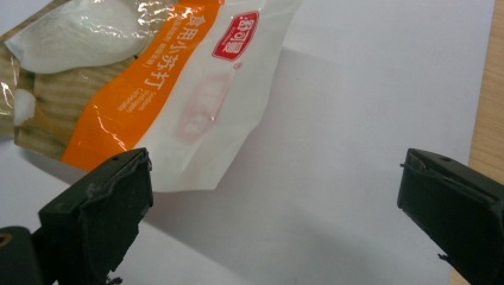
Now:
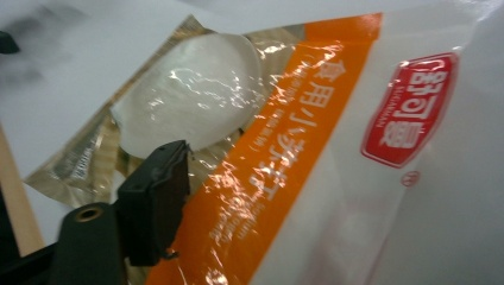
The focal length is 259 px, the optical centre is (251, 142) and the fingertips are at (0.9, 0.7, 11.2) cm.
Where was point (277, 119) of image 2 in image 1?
[162, 49]
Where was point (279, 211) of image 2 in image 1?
[166, 92]
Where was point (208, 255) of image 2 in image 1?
[116, 122]
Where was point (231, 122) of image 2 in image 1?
[127, 51]
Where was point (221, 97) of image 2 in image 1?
[117, 36]
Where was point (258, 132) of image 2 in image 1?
[148, 57]
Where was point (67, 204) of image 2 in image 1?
out of view
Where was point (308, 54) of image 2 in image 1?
[182, 12]
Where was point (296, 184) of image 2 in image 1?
[174, 77]
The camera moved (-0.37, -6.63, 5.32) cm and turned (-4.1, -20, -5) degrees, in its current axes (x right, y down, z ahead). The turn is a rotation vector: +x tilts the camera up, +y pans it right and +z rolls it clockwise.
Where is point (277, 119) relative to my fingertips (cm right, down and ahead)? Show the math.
Same point in image 1: (162, 49)
Lens distortion: small
Corrected for the turn = (162, 49) rotated by (4.1, 20, 5) degrees = (263, 29)
Shift in y = 29 - 119 = -90 px
Pixels from centre = 29 - 142 = -113 px
Depth = (focal length * move down - pixels from centre * move ahead) / shift = (259 * (-6.63) - (-113) * 5.32) / (-90) = (-1717.17 - (-601.16)) / (-90) = -1116.01 / (-90) = 12.4 cm
Right of the camera = (x - centre x) * depth / focal length = (277 - 251) * 12.4 / 259 = 1.2 cm
Down from the camera = (y - centre y) * depth / focal length = (119 - 142) * 12.4 / 259 = -1.1 cm
From the fingertips = (right, down, depth) - fingertips = (1.2, -1.1, 12.4) - (0.9, 0.7, 11.2) = (0.3, -1.8, 1.2) cm
Would closing now pinch that exact spot? no
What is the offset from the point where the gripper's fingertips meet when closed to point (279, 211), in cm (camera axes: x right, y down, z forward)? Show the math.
Same point in image 1: (166, 92)
Lens distortion: small
Corrected for the turn = (166, 92) rotated by (4.1, 20, 5) degrees = (264, 72)
Shift in y = 72 - 211 = -139 px
Pixels from centre = 72 - 142 = -70 px
Depth = (focal length * move down - pixels from centre * move ahead) / shift = (259 * (-6.63) - (-70) * 5.32) / (-139) = (-1717.17 - (-372.4)) / (-139) = -1344.77 / (-139) = 9.7 cm
Right of the camera = (x - centre x) * depth / focal length = (279 - 251) * 9.7 / 259 = 1.0 cm
Down from the camera = (y - centre y) * depth / focal length = (211 - 142) * 9.7 / 259 = 2.6 cm
From the fingertips = (right, down, depth) - fingertips = (1.0, 2.6, 9.7) - (0.9, 0.7, 11.2) = (0.1, 1.9, -1.5) cm
Would closing now pinch that exact spot? maybe
